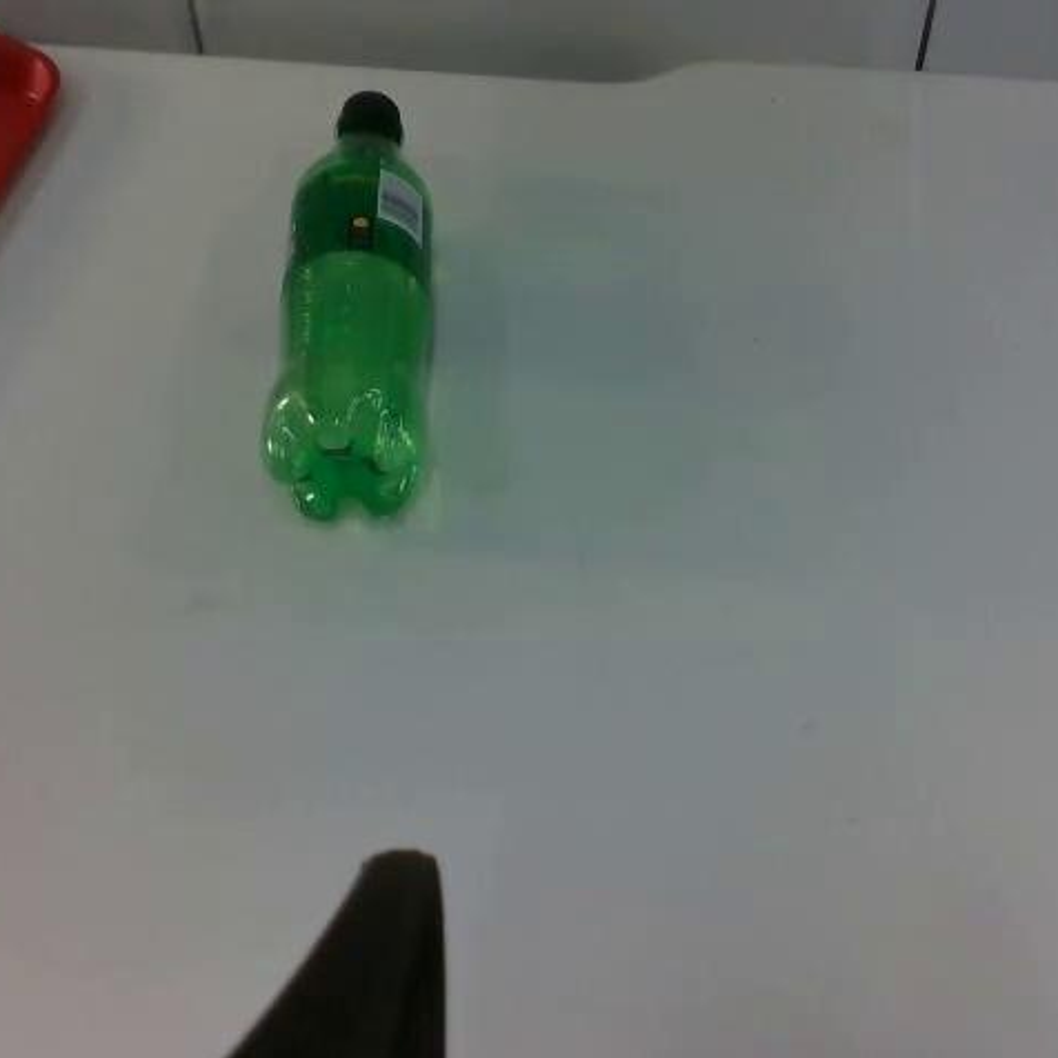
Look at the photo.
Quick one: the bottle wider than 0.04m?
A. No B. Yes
B
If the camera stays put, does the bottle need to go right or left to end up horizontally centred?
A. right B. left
A
